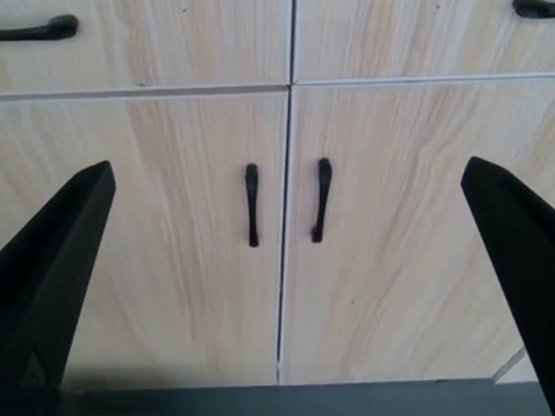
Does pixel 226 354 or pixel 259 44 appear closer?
pixel 259 44

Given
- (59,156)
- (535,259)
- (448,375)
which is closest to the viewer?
(535,259)

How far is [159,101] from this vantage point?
0.38 m

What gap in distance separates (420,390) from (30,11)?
98.0 centimetres

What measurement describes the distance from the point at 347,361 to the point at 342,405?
5.24 inches

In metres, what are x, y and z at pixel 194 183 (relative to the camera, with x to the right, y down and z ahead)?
(-0.087, -0.025, 0.468)

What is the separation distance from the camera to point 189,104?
38.8 centimetres

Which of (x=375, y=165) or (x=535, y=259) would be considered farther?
(x=375, y=165)

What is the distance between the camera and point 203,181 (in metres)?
0.47

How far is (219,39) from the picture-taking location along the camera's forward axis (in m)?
0.34

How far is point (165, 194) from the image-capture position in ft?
1.57

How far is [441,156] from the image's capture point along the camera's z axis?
1.542 feet

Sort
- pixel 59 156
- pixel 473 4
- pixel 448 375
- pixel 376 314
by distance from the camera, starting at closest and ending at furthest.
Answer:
pixel 473 4
pixel 59 156
pixel 376 314
pixel 448 375

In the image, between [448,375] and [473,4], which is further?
[448,375]

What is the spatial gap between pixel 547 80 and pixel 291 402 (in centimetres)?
80.2

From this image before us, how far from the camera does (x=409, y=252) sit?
60.1 cm

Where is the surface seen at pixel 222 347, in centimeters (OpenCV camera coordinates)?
(-10.1, 25.4, 82.5)

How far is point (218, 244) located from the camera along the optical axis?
1.829 feet

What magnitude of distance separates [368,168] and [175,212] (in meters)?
0.22

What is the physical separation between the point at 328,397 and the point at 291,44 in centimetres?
82.7

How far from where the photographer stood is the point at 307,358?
875mm

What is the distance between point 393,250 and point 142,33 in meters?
0.41

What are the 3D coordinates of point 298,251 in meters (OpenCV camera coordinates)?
(0.026, 0.055, 0.579)
